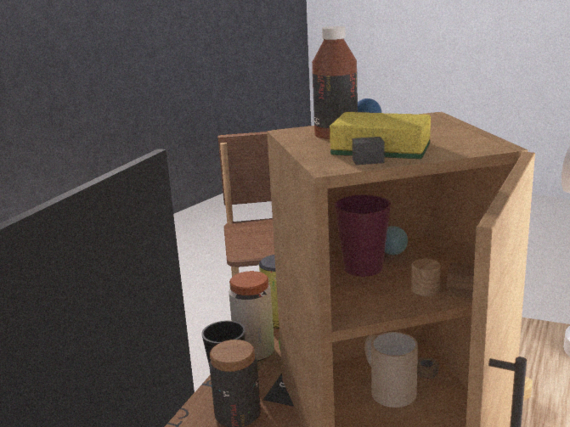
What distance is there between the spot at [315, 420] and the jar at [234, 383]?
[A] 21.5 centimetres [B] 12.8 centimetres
B
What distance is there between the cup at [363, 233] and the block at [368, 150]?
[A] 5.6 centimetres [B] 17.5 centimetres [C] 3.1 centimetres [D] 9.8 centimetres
B
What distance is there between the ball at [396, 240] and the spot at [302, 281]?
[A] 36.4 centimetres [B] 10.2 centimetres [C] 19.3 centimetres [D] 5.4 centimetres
C
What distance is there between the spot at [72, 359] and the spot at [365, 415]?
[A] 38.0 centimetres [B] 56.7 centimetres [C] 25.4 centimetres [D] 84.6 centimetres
B
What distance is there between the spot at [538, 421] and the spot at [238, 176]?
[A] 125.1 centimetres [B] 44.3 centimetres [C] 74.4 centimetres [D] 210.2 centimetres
D
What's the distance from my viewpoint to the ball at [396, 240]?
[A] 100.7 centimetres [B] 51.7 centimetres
A
